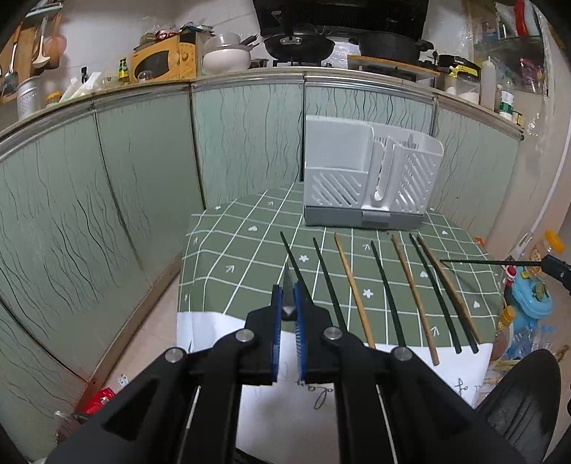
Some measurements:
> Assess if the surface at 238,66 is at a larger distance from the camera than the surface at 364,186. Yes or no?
yes
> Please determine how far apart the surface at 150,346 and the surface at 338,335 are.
about 81.0 cm
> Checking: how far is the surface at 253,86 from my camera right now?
about 67.0 cm
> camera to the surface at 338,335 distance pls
about 7.7 cm
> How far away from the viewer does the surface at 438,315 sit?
about 24.0 cm
